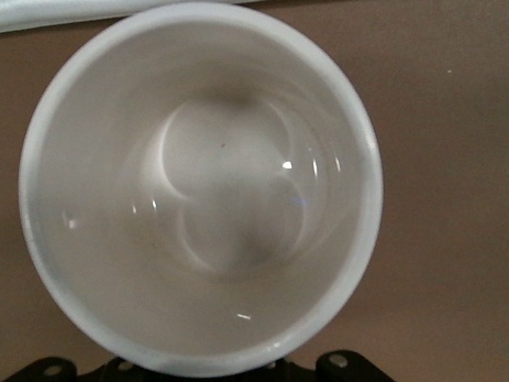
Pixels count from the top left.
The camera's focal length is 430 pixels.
What's the actual width across the mug?
around 9.7 centimeters
Distance of the mug from the lens?
around 19.5 centimeters
